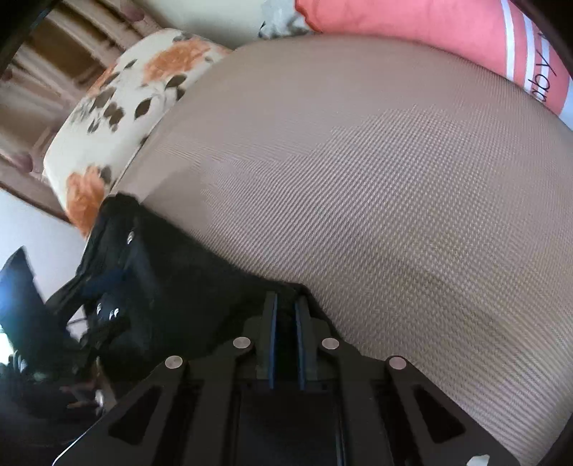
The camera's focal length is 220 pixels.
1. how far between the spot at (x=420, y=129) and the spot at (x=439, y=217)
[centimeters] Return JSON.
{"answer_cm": 7.1}
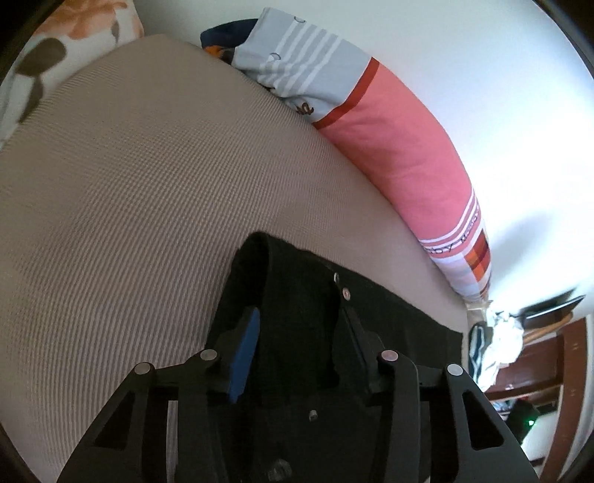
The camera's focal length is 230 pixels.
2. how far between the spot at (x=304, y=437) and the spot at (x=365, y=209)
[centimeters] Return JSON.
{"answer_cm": 23.9}
